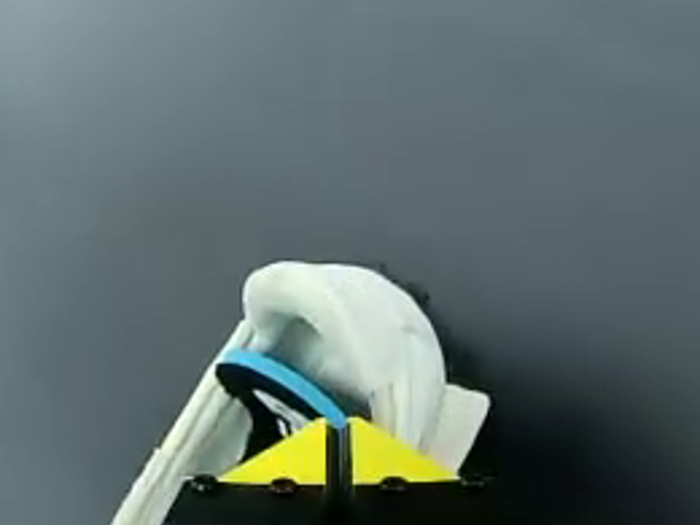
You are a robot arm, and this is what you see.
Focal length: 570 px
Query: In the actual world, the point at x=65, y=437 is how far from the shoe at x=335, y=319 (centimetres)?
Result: 22.9
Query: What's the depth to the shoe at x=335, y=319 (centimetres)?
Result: 15.2
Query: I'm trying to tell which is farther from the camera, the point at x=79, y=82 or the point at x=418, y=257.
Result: point at x=79, y=82
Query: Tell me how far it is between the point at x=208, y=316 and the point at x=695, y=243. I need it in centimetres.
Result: 25.3
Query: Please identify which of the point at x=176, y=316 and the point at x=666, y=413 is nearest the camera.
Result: point at x=666, y=413
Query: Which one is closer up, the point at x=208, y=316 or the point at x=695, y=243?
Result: point at x=695, y=243
